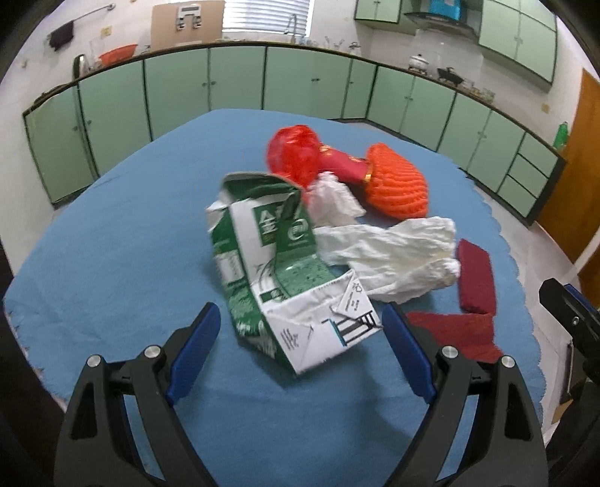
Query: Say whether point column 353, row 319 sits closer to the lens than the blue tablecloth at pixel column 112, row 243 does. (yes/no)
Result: Yes
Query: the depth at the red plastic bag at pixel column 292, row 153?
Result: 156 mm
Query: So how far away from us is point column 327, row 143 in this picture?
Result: 342 mm
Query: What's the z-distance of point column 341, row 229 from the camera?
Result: 165 mm
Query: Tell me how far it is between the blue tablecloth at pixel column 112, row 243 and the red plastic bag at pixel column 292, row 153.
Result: 179 mm
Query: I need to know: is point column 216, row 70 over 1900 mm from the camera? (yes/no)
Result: No
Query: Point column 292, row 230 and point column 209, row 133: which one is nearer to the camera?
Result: Point column 292, row 230
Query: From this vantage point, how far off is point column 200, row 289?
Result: 143 mm
